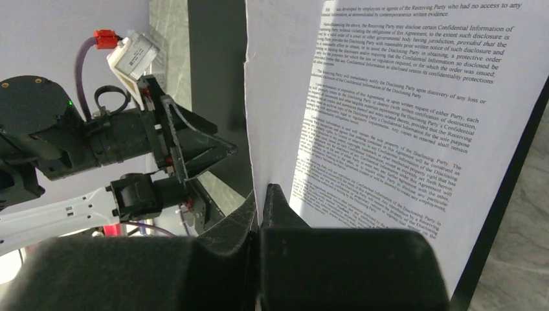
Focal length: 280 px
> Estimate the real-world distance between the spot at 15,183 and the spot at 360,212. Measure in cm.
33 cm
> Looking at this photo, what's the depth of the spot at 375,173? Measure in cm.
25 cm
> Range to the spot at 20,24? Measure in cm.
53 cm
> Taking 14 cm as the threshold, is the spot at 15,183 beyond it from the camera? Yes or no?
yes
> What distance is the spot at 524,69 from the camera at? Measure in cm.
16 cm
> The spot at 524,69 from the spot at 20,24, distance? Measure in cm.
76 cm
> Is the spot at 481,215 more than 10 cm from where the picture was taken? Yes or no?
yes
